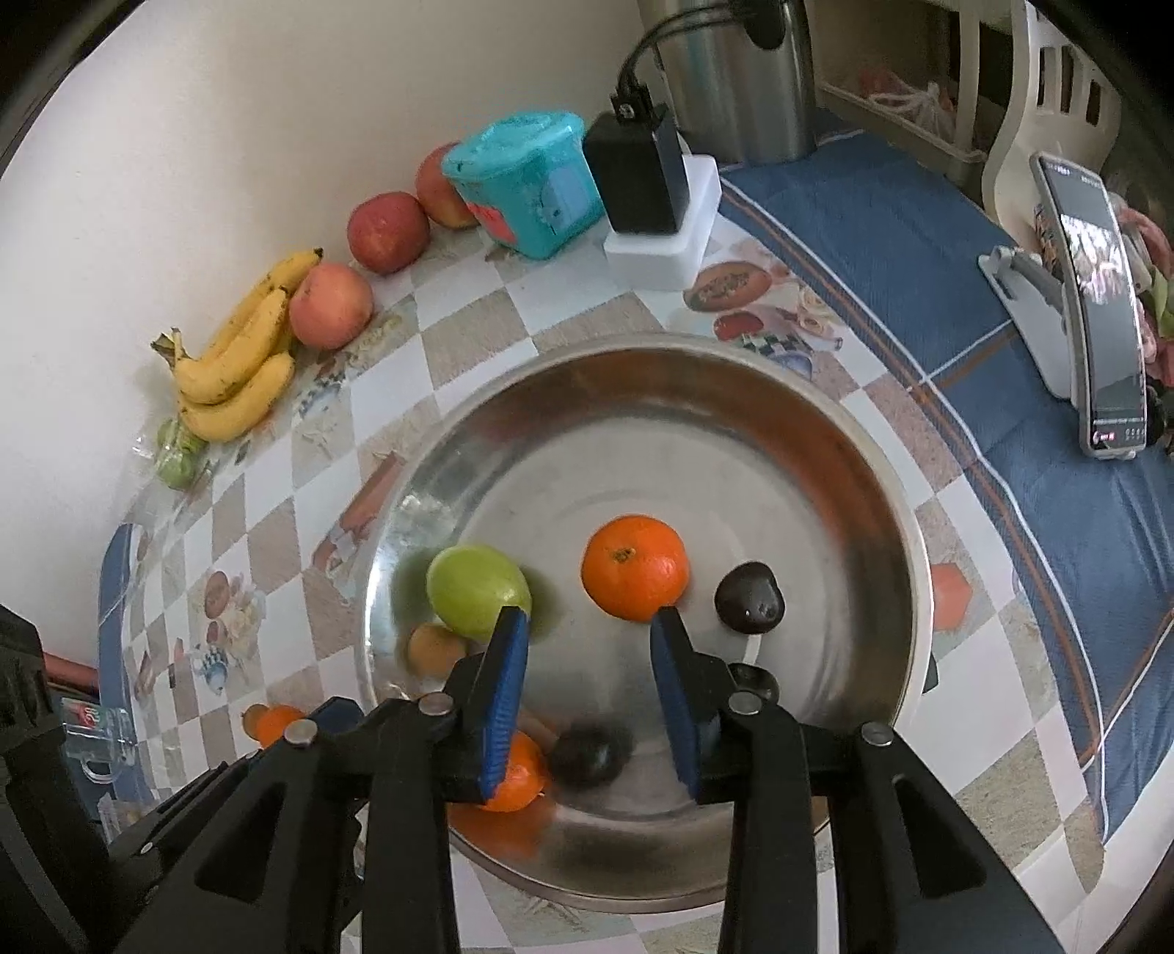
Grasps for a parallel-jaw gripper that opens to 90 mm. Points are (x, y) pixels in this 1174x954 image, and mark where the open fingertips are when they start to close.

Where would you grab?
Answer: [[693, 578], [806, 628]]

